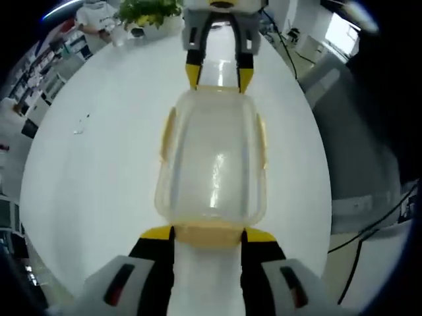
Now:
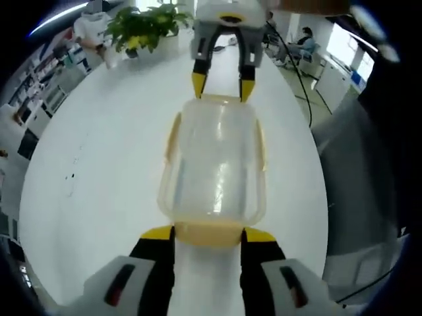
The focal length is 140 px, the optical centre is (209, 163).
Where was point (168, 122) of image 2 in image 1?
[177, 69]
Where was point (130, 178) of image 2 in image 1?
[145, 103]
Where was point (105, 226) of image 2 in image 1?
[116, 143]
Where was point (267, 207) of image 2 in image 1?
[262, 117]
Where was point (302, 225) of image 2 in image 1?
[297, 137]
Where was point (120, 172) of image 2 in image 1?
[136, 101]
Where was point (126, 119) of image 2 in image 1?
[141, 72]
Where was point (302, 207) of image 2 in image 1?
[294, 123]
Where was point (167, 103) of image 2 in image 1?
[175, 60]
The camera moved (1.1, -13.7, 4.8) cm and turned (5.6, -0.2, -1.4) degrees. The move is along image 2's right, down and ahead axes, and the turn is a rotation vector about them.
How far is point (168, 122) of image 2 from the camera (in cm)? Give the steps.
Match in image 1: (177, 69)
Lens distortion: too large to triangulate
Depth: about 28.7 cm
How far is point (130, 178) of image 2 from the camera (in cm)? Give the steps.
Match in image 1: (145, 103)
Lens distortion: too large to triangulate
Depth: about 22.8 cm
